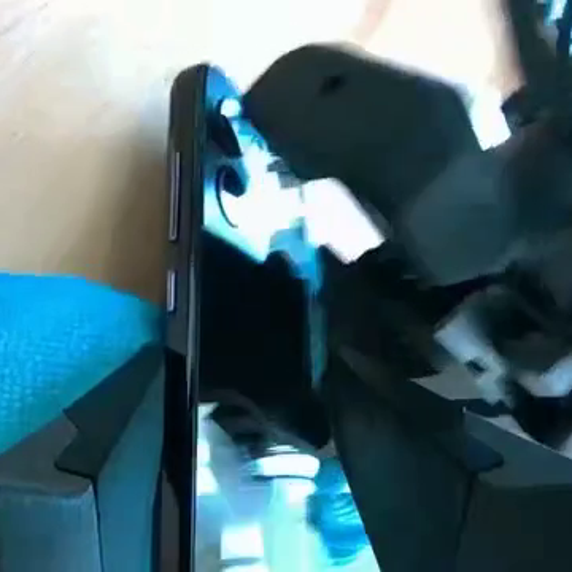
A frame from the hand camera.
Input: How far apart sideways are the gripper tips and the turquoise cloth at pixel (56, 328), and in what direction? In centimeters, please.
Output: Left: 4.6 centimetres.
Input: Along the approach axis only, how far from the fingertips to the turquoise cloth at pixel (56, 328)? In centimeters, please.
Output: 0.9 centimetres.
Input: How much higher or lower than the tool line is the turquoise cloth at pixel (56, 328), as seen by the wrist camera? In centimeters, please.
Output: Up: 0.6 centimetres.
